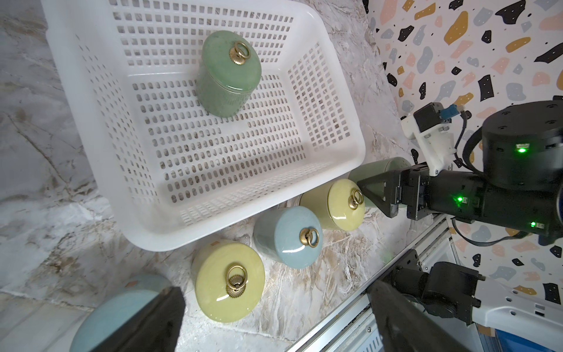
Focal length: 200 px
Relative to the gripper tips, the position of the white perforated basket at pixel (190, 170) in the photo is higher.
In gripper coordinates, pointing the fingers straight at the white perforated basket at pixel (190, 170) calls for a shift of 13.0 cm left and 3.0 cm down.
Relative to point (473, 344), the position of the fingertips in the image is higher.
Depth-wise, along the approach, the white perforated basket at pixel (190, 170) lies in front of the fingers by 20.7 cm.
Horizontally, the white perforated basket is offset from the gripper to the left.
